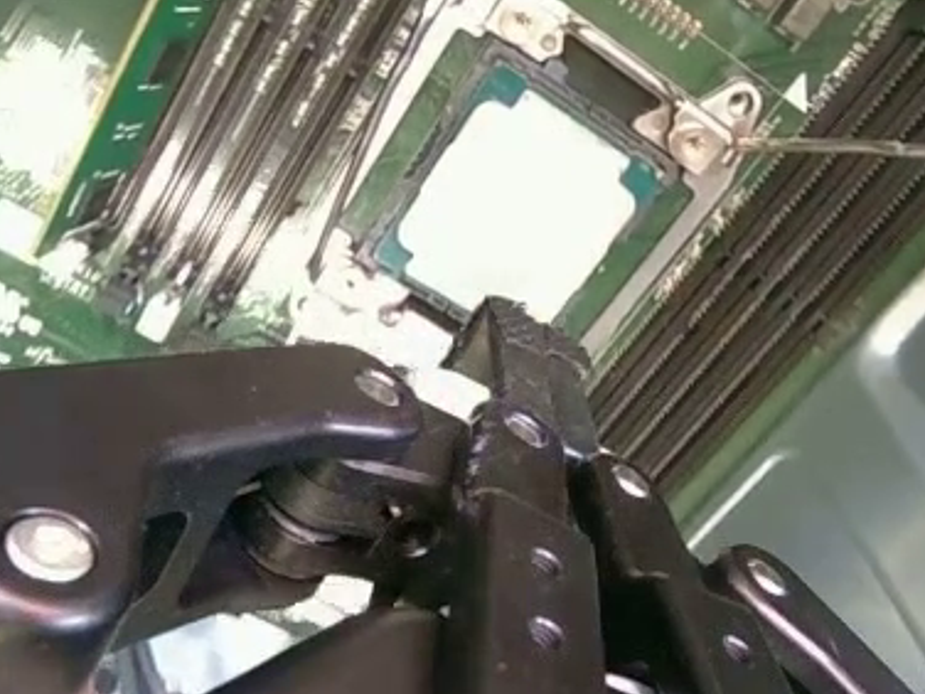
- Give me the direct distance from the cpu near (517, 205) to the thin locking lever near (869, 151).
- distance from the cpu to the thin locking lever is roughly 7.5 centimetres
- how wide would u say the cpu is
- The true width of the cpu is 4.3 centimetres.
